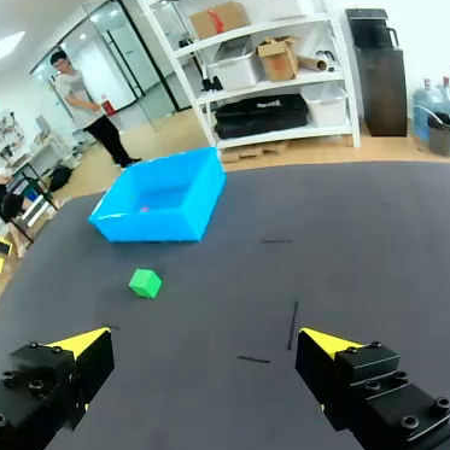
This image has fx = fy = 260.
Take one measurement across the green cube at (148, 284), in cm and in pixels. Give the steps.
Physical size: about 4.7 cm
Edges: (131, 277), (160, 289)
Size in the image = sqrt((160 - 131)^2 + (289 - 277)^2) = 31 px
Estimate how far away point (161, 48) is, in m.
2.755
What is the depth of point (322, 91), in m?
1.482
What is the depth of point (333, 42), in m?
1.247
